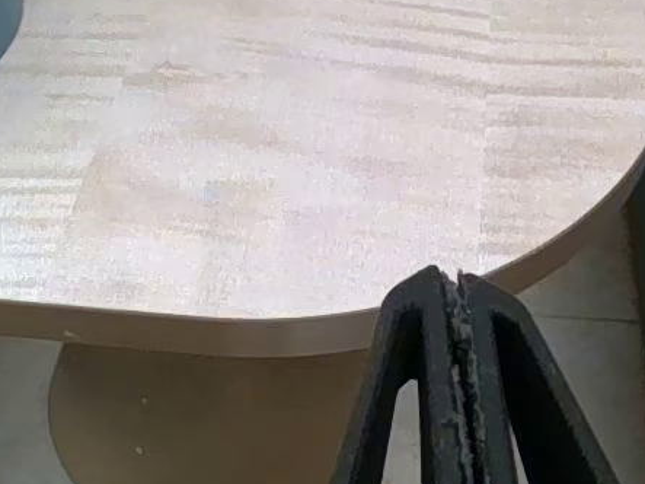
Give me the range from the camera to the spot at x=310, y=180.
302 mm

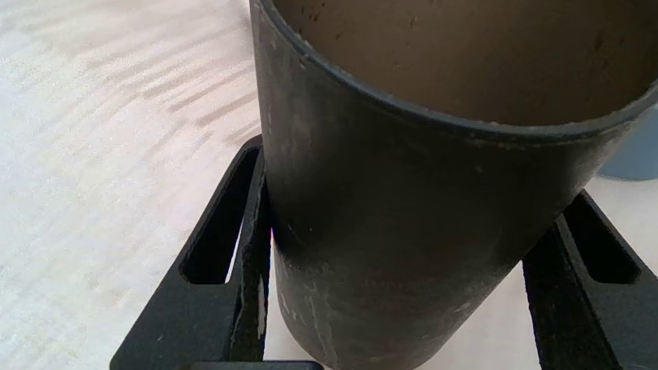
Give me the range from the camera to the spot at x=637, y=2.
102 mm

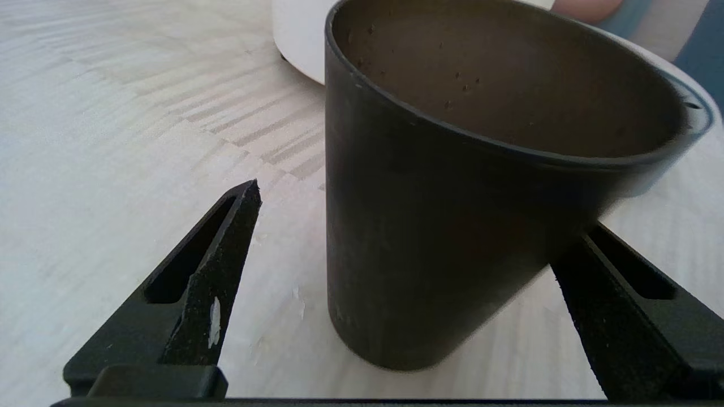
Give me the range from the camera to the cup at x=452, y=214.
71 mm

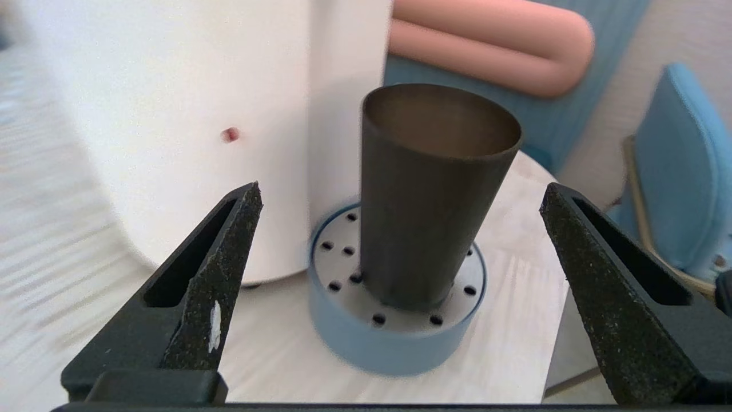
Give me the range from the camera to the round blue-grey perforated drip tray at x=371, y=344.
221 mm

